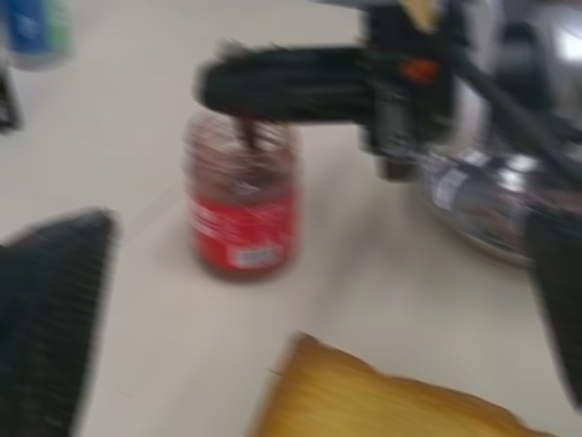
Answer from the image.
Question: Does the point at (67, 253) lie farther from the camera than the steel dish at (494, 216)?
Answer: no

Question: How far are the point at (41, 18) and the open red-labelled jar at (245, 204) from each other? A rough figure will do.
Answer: 35 cm

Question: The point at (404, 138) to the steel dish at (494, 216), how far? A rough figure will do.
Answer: 16 cm

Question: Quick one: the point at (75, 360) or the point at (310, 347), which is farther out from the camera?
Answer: the point at (310, 347)

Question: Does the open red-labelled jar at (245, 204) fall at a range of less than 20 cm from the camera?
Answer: no

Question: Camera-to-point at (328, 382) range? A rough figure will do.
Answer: 25 cm

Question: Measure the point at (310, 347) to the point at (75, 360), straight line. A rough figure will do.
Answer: 19 cm

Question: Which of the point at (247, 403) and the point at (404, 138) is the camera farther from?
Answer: the point at (247, 403)

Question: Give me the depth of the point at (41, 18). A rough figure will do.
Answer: 51 cm

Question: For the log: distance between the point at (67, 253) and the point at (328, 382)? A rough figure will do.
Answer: 19 cm

